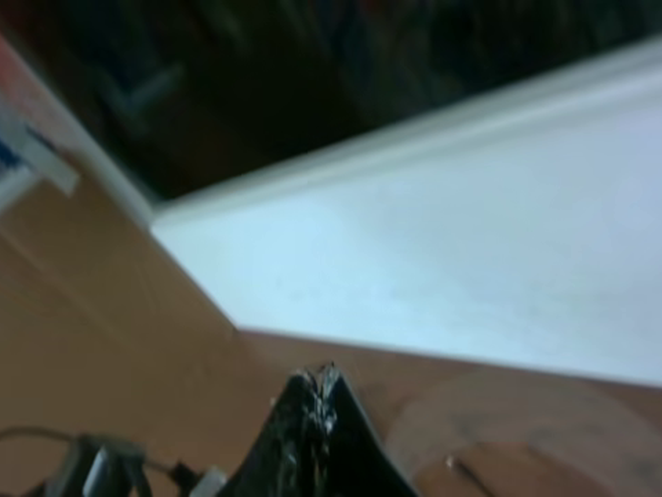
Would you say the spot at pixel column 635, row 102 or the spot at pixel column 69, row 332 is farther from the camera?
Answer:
The spot at pixel column 69, row 332
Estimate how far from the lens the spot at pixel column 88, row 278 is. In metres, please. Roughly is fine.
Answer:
0.96 m
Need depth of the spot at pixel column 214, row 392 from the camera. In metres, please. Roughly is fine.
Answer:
1.01 m
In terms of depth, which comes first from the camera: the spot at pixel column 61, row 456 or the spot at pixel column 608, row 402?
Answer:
The spot at pixel column 608, row 402
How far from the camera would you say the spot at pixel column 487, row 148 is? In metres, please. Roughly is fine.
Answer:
0.43 m
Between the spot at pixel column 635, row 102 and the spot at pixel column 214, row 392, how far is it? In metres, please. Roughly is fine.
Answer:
0.94 m
